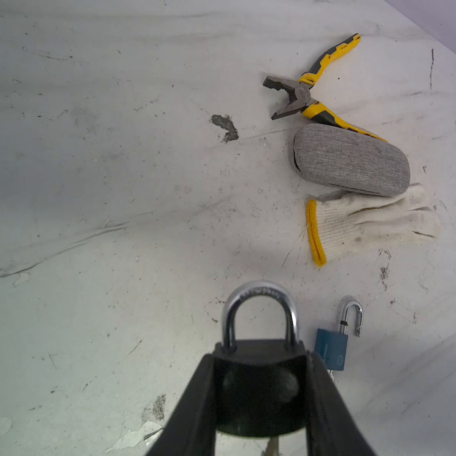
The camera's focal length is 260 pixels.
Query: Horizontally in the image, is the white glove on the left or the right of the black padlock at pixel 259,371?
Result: right
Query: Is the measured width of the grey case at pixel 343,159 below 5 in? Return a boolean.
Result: true
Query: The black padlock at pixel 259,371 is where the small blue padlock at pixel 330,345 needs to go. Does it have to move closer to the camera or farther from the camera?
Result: closer
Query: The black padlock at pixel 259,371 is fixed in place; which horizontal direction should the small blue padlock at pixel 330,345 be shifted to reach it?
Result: left
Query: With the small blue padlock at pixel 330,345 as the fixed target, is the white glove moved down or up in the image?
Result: down
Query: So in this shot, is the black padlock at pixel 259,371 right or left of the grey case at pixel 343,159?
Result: left
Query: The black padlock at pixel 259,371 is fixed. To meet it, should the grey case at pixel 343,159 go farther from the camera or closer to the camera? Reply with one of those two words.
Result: closer
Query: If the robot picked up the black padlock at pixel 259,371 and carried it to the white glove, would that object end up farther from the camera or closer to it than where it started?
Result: farther
